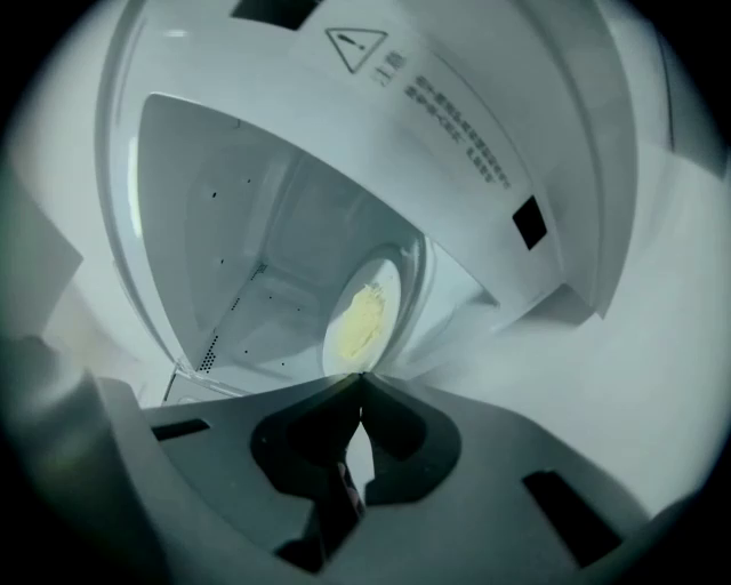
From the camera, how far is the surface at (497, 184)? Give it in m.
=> Approx. 0.041 m
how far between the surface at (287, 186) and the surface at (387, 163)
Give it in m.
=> Approx. 0.266 m
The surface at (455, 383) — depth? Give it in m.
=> Approx. 0.130 m
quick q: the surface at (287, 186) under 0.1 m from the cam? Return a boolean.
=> False
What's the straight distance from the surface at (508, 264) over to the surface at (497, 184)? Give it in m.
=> Approx. 0.039 m
